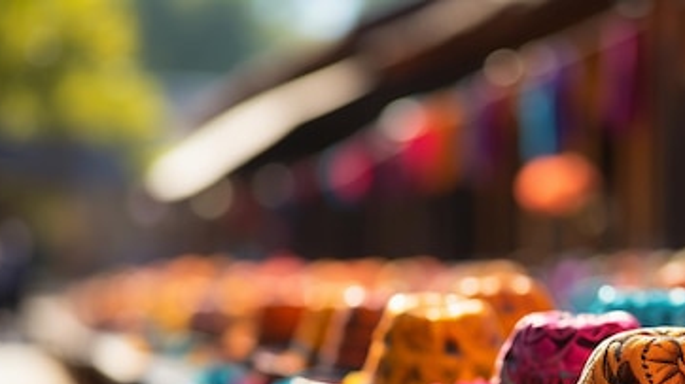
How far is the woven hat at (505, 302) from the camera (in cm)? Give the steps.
Edges: (455, 286), (554, 307)
Actual size: about 25.1 cm
Size in the image = sqrt((554 - 455)^2 + (307 - 286)^2) = 101 px
Focal length: about 2130 px
Depth = focal length * actual size / size in the image = 2130 * 25.1 / 101 = 529.3 cm
